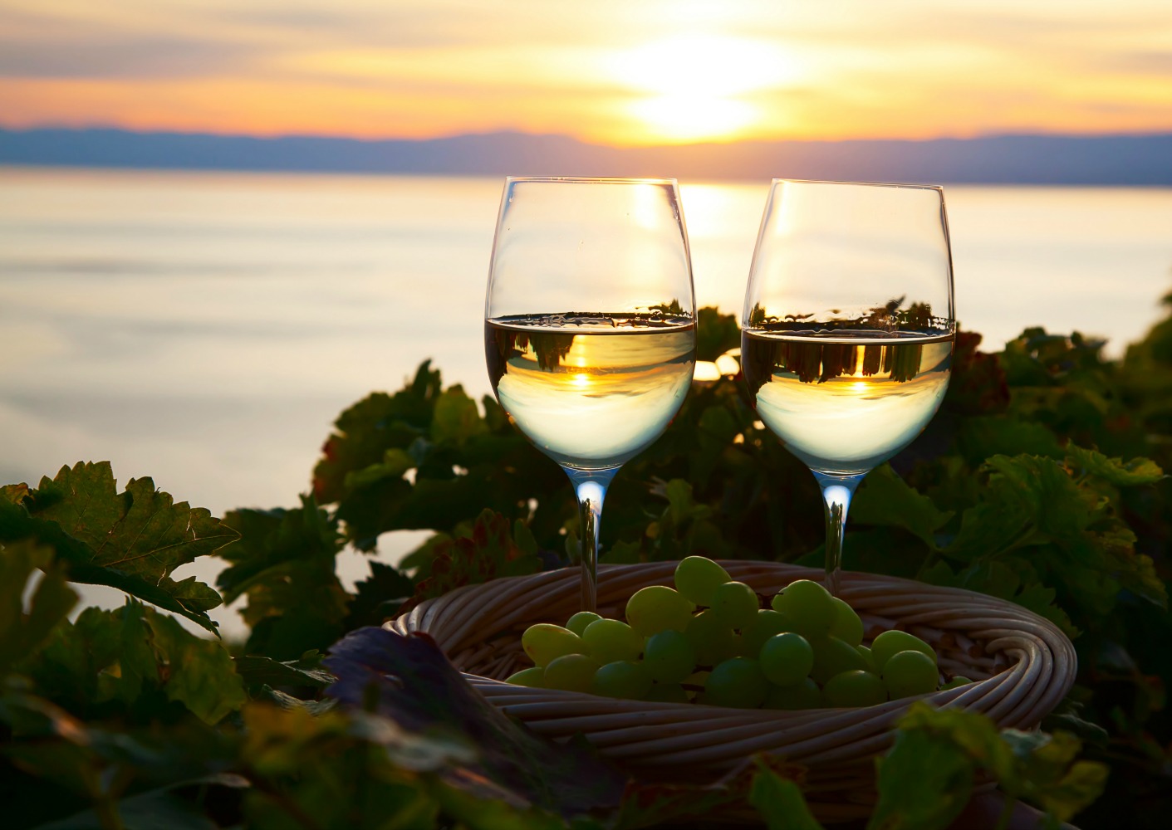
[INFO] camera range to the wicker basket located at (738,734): 526 millimetres
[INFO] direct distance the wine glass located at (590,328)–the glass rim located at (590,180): 63 millimetres
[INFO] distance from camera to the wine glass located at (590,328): 704 millimetres
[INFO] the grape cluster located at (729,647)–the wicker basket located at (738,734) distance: 92 millimetres
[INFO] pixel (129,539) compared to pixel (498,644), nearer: pixel (129,539)
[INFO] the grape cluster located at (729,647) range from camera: 617 millimetres
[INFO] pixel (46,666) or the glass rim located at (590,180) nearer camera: pixel (46,666)
